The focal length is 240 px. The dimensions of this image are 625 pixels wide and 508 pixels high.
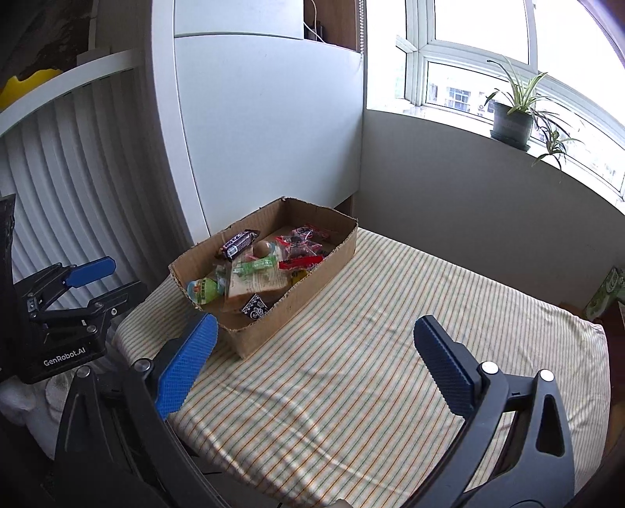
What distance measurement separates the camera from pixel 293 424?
19.6 cm

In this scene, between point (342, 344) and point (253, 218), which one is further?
point (253, 218)

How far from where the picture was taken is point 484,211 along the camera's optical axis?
2.056 ft

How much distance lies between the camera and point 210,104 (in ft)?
1.031

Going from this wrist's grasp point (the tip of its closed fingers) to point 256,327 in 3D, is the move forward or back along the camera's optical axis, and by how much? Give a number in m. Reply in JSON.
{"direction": "forward", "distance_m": 0.108}

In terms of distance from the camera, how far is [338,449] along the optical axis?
0.173 metres

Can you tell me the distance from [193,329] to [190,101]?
0.352 metres

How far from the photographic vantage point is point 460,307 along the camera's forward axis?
305 millimetres

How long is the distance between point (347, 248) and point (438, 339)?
0.279 m

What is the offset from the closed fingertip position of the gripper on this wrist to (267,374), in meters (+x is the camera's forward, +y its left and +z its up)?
(0.112, 0.053, -0.108)

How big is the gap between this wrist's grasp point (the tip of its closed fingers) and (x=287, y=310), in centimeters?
16.1

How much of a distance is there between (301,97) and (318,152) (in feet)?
0.542

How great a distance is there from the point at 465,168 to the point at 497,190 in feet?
0.417

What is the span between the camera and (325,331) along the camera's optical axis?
0.956ft

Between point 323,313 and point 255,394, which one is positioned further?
point 323,313

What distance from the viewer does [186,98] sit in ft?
0.901

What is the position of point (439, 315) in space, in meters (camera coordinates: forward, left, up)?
(0.299, -0.178, -0.097)

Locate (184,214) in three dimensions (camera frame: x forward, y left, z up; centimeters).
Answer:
(35.1, 21.3, 5.3)

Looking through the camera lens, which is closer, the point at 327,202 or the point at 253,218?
the point at 253,218

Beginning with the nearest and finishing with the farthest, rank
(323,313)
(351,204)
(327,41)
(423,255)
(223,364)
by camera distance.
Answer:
(223,364), (323,313), (423,255), (327,41), (351,204)

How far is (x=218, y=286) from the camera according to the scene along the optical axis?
1.048 feet

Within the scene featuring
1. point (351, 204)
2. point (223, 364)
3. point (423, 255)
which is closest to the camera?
point (223, 364)

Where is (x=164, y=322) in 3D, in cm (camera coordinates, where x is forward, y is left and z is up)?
(28.9, 21.8, -11.1)

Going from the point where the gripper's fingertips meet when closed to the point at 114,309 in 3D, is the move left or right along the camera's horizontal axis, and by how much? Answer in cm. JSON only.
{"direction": "left", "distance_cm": 14.0}

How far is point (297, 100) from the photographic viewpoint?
1.541 feet

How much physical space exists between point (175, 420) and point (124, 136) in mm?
453

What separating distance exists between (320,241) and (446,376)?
0.361 m
